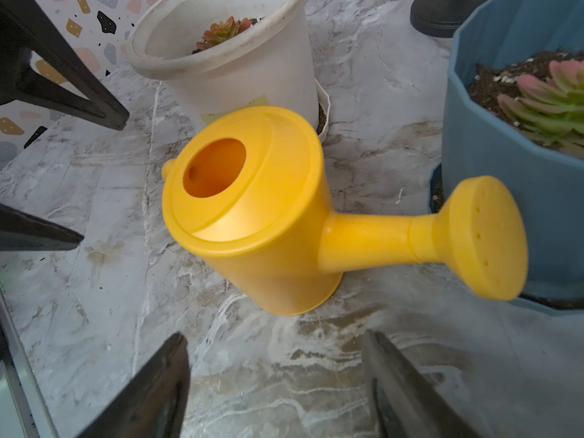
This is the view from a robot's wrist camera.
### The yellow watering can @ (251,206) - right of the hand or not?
no

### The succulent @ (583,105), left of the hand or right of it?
Right, I think.

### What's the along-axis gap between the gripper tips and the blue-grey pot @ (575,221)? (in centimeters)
About 3.4 cm along the axis.

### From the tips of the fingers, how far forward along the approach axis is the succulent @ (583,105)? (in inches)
Something like 3.1 in.

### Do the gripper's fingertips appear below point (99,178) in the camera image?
Yes.

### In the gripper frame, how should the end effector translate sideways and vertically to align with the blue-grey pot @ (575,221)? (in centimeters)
It's 12.0 cm to the right and 2.6 cm up in the gripper's frame.

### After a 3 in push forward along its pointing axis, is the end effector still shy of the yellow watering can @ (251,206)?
no

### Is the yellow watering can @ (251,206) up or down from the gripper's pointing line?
The gripper should go up.

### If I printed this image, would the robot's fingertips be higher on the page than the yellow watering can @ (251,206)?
No.

